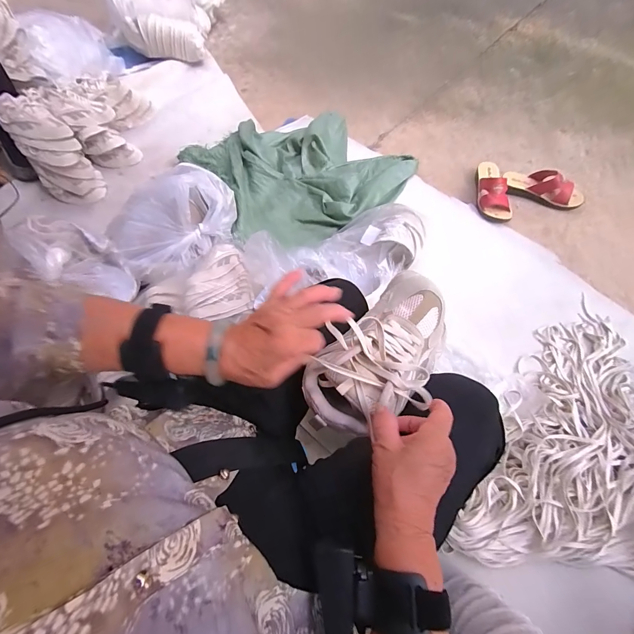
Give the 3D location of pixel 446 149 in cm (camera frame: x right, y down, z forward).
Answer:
(45.0, -58.4, 113.5)

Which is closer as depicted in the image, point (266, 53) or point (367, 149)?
point (367, 149)

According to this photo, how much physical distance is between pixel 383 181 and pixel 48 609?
3.671 ft

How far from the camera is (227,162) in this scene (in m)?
1.133

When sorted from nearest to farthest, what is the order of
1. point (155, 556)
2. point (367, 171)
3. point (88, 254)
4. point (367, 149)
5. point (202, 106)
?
point (155, 556) < point (88, 254) < point (367, 171) < point (367, 149) < point (202, 106)

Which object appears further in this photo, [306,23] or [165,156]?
[306,23]

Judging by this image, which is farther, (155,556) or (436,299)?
(436,299)

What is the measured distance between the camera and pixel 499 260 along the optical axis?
941 mm

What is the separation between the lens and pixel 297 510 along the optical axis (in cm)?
31.7

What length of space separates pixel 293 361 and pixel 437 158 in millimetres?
1073

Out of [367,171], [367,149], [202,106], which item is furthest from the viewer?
[202,106]

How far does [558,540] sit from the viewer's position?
2.026ft

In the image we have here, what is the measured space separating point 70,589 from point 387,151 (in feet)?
4.193

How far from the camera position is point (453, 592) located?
553 mm

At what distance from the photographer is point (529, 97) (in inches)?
47.76

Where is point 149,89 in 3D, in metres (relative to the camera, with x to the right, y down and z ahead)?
(-0.729, -0.990, 1.420)

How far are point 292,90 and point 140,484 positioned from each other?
5.099 feet

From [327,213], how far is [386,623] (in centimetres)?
94.1

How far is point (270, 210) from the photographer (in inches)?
42.36

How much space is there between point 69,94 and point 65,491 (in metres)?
1.511

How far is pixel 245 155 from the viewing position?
3.675 feet

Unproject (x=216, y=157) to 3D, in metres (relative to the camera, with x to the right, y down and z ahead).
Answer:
(-0.351, -0.559, 1.141)

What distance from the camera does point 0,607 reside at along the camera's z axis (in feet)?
0.418
